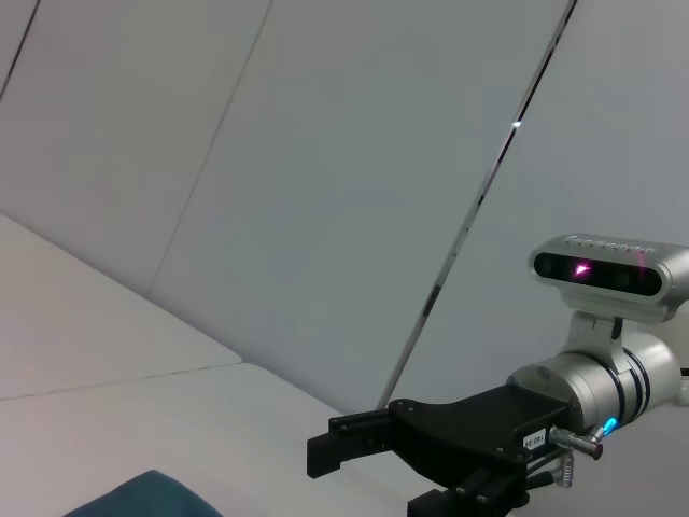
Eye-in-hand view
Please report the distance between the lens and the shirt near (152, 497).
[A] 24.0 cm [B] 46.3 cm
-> B
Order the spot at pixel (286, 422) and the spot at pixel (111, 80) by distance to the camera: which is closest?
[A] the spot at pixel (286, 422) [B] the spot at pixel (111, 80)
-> A
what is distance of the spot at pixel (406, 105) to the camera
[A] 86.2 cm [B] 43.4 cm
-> A
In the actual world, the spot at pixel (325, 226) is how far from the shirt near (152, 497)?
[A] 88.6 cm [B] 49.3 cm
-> B
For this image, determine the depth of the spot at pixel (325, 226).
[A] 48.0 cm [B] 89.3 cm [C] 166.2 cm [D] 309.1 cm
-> B
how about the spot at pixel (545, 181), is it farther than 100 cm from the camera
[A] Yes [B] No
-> B
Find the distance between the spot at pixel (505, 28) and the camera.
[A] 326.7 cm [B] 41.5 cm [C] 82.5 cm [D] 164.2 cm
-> C
